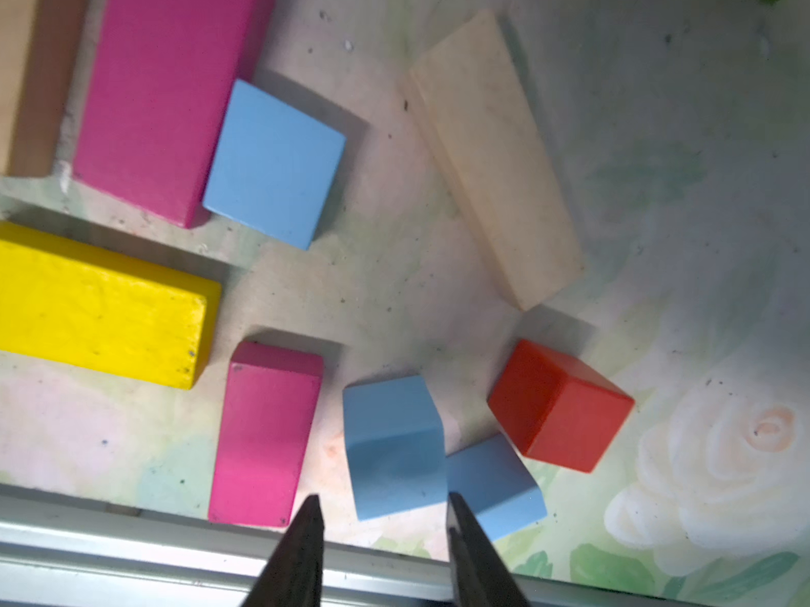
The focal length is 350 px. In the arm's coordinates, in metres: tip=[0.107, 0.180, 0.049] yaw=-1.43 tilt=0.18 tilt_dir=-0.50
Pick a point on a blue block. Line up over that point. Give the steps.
Blue block: pixel (277, 155)
Spot straight below the gripper: (374, 476)
Offset right in the picture ≈ -0.024 m
Offset up in the picture ≈ 0.085 m
Picture right, in the arm's axes = (cos(yaw), sin(yaw)) = (cos(-1.43), sin(-1.43)) = (0.140, -0.990)
Picture up, in the arm's axes = (-sin(yaw), cos(yaw)) = (0.990, 0.140)
Move = offset right × picture right + offset up × picture up = -0.024 × (0.140, -0.990) + 0.085 × (0.990, 0.140) = (0.081, 0.036) m
Goal = tip + move = (0.107, 0.180) + (0.081, 0.036) = (0.188, 0.216) m
Distance to move = √(0.081² + 0.036²) = 0.089 m
Lined up before the move (within 0.02 m)? 0.089 ≥ 0.02, so no
